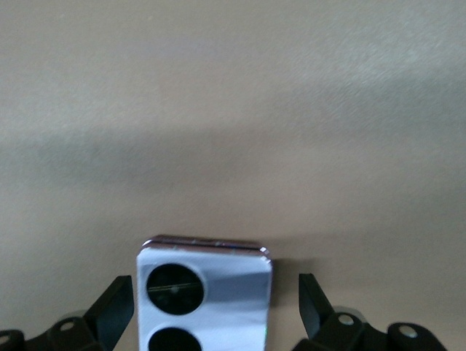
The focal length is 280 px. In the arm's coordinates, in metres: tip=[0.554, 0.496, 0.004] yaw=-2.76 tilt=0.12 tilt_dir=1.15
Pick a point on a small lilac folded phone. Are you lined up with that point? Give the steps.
Small lilac folded phone: at (204, 292)
Going straight down, the gripper lands at: (216, 279)
Offset right in the picture: about -0.005 m
Offset up in the picture: about -0.004 m
Picture right, in the arm's axes = (cos(yaw), sin(yaw)) = (cos(-2.76), sin(-2.76)) = (-0.928, -0.372)
Picture up, in the arm's axes = (-sin(yaw), cos(yaw)) = (0.372, -0.928)
Move = offset right * picture right + offset up * picture up = -0.005 * (-0.928, -0.372) + (-0.004) * (0.372, -0.928) = (0.003, 0.006) m
Target = tip + move = (0.554, 0.496) + (0.003, 0.006) = (0.557, 0.502) m
Distance to move = sqrt(0.003^2 + 0.006^2) = 0.007 m
Lined up (within 0.02 m)? 0.007 < 0.02, so yes
